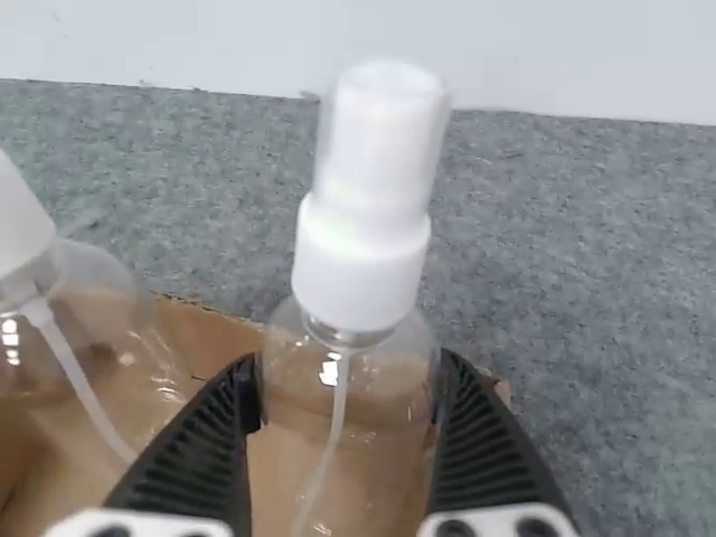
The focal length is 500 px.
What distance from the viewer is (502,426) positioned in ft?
0.323

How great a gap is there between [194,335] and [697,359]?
0.679ft

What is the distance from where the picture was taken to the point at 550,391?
8.12 inches

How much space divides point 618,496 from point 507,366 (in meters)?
0.060

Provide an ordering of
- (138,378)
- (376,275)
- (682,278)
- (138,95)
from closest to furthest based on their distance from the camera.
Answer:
1. (376,275)
2. (138,378)
3. (682,278)
4. (138,95)

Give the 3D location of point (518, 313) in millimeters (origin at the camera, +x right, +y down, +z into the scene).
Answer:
(68, 20, 229)

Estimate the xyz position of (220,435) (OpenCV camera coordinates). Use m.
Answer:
(-0.028, 0.031, 0.095)

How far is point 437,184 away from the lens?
11.00 inches

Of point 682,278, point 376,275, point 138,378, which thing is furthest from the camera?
point 682,278

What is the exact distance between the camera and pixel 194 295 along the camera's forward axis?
22.5 cm

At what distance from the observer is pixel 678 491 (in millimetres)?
184

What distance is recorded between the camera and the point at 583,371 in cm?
21.2

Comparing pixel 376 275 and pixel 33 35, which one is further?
pixel 33 35

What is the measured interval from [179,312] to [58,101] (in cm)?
22.0

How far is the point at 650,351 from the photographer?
0.720ft

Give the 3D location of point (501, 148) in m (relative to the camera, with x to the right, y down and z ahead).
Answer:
(0.079, -0.072, 0.300)

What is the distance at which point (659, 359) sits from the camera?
0.217 m

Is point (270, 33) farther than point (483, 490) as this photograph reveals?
Yes

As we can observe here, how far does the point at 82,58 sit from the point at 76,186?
97 mm

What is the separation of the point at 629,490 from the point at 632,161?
19.4 centimetres

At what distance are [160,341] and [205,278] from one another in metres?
0.056

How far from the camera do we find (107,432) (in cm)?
17.7

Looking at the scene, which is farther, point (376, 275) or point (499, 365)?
point (499, 365)
